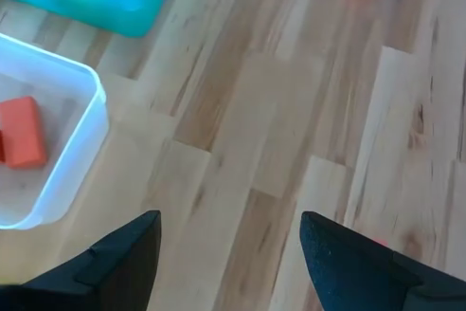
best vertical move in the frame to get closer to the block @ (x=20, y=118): up
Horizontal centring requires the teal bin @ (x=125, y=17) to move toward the right.
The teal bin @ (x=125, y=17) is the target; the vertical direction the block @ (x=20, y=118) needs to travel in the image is up.
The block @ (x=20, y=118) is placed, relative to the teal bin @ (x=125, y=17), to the left in this shot.
